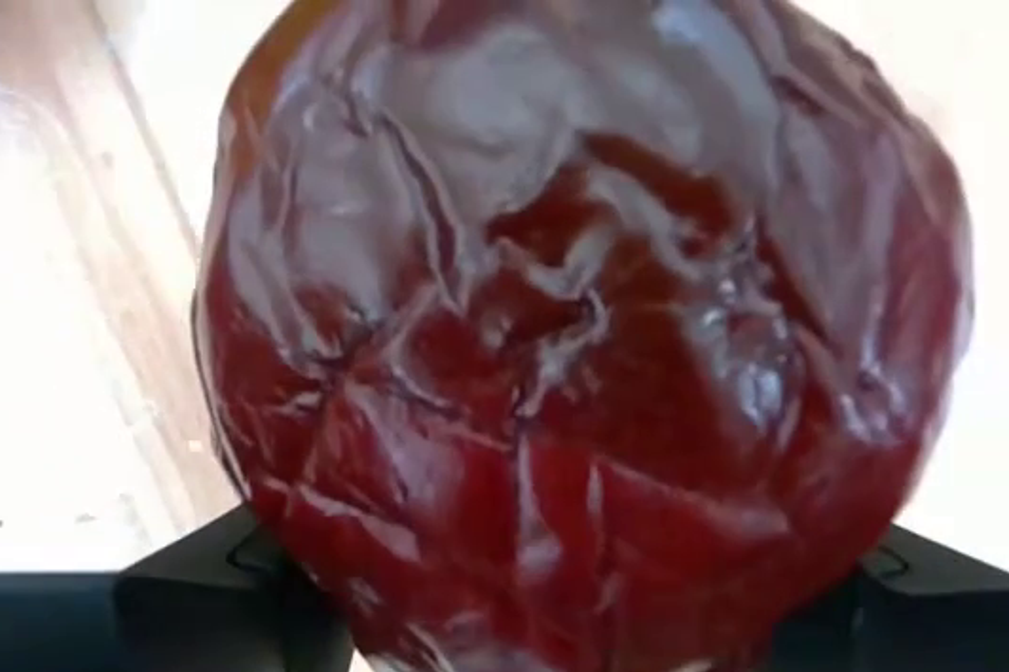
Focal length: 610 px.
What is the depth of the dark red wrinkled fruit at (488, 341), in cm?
6.6
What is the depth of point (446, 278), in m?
0.06
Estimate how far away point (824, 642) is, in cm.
6.2
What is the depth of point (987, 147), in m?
0.10
